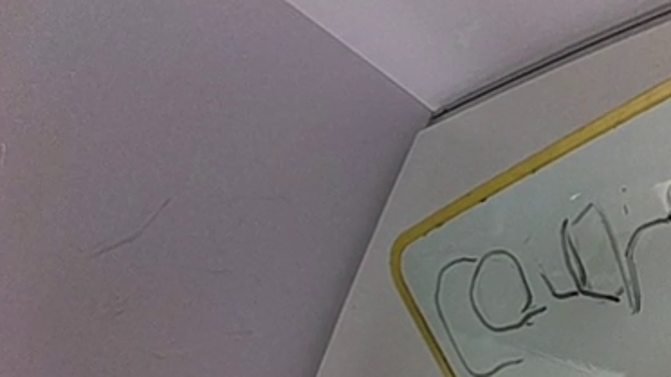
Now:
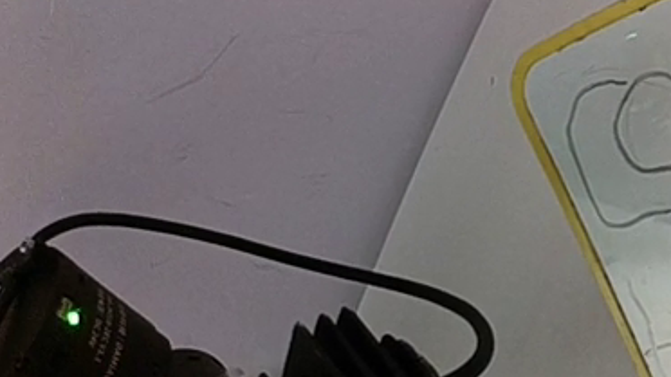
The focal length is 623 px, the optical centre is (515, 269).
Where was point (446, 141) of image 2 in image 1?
[361, 300]
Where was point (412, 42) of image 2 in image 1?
[329, 206]
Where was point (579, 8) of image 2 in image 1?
[478, 173]
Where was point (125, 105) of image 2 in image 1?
[66, 259]
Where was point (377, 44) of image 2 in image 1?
[297, 208]
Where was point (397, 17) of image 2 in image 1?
[316, 182]
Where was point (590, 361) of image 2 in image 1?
out of view
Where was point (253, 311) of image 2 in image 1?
out of view
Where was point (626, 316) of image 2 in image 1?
out of view
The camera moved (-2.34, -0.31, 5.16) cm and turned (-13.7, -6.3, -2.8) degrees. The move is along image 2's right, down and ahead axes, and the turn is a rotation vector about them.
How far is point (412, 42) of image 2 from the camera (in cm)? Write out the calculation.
Same point in image 1: (329, 206)
Lens distortion: too large to triangulate
Depth by eye: about 72.2 cm
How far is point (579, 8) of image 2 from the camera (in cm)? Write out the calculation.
Same point in image 1: (478, 173)
Lens distortion: too large to triangulate
Depth by eye: about 57.5 cm
